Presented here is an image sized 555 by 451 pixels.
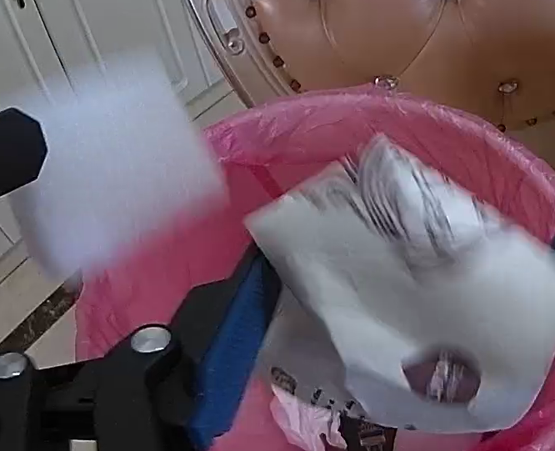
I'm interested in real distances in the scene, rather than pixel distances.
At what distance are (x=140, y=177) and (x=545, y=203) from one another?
174mm

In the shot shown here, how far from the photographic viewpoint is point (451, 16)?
40.6 centimetres

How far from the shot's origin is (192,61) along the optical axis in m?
1.44

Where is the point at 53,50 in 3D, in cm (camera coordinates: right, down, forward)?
(-56.6, -38.0, 112.0)

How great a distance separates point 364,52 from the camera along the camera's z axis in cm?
46.1

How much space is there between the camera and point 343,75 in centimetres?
49.4

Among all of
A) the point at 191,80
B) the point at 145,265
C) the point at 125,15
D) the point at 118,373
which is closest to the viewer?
the point at 118,373

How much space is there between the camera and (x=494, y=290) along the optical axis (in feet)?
0.30

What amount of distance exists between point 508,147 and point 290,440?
25.3 cm

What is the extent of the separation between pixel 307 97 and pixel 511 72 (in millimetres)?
272

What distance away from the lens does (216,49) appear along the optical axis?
499 millimetres

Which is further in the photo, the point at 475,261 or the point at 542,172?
the point at 542,172

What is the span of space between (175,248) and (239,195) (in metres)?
0.05

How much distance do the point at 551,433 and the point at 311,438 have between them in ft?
0.70

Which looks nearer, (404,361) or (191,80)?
(404,361)

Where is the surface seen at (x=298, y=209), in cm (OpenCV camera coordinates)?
(0.4, -0.3, 10.6)

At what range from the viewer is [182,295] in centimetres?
31.3

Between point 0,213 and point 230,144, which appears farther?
point 0,213

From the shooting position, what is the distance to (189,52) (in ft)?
4.64

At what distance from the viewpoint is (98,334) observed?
235mm

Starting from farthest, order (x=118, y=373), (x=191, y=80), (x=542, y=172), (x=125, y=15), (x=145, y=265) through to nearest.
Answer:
(x=191, y=80)
(x=125, y=15)
(x=145, y=265)
(x=542, y=172)
(x=118, y=373)

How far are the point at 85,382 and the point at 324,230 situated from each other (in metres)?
0.06

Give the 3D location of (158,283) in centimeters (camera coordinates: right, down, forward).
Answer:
(-6.9, 3.5, 29.3)
